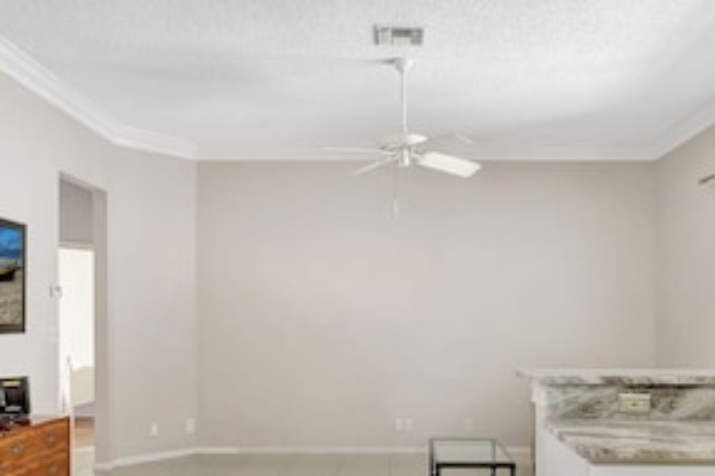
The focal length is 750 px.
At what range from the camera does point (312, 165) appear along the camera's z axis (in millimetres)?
7526

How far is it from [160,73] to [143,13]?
3.40 ft

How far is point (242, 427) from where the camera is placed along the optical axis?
7.19 m

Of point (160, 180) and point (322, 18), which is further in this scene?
point (160, 180)

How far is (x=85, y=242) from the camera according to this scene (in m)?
9.12

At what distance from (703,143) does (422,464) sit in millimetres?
3621

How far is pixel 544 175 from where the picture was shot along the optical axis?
24.3 feet

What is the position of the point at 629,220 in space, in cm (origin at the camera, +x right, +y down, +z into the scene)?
(266, -15, 729)

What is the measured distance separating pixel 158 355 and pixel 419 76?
3534 millimetres

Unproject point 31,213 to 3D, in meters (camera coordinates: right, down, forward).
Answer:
(-2.22, -0.14, 5.32)

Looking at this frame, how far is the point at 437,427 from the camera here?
23.3ft

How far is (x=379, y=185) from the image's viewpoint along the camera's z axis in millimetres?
7442

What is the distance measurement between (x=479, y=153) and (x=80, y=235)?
5.00 meters

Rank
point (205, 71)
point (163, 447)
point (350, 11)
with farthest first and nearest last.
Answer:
1. point (163, 447)
2. point (205, 71)
3. point (350, 11)

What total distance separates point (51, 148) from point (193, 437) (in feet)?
9.95

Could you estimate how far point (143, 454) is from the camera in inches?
261

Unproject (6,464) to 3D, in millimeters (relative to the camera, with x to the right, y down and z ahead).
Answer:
(-1817, 1185, 3872)

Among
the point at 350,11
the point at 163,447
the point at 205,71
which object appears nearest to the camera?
the point at 350,11

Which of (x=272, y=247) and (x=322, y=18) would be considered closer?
(x=322, y=18)

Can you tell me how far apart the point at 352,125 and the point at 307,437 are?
2.97m

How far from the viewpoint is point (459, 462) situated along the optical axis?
4.59 meters

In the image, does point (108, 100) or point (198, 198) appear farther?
point (198, 198)

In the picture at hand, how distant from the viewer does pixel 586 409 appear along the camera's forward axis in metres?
2.70
